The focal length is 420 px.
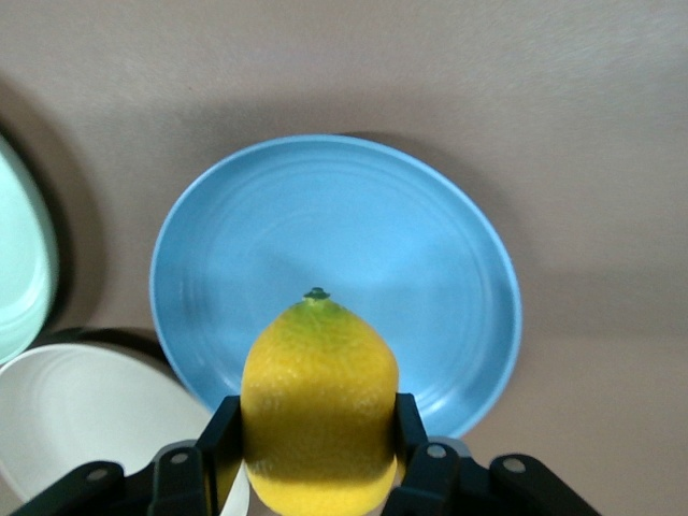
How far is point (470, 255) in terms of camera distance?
8.22 inches

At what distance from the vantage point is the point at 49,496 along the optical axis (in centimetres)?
9.7

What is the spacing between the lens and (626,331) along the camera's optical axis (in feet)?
0.737

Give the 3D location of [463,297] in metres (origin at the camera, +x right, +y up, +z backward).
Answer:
(0.062, -0.020, -0.220)

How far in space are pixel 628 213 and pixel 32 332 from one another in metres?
0.349

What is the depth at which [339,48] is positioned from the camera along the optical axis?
0.648 ft

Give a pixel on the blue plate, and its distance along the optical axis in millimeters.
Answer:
[355,258], 226 millimeters

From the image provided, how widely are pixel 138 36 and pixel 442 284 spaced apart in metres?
0.203

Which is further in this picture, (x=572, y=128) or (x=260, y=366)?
(x=572, y=128)

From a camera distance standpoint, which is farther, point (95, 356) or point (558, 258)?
point (95, 356)

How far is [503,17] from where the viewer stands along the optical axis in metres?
0.182

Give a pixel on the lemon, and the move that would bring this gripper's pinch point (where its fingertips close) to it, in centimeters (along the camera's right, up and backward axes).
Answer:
[319, 403], offset (0.2, 1.4, 3.3)

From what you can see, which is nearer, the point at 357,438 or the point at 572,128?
the point at 357,438

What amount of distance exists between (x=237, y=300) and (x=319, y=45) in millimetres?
144

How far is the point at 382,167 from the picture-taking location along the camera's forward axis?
0.197 metres

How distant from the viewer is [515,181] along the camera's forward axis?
0.206m

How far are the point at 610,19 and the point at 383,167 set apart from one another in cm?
11.4

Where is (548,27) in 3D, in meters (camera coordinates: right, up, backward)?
(0.088, 0.102, -0.180)

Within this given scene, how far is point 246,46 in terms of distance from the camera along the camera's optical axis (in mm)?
204
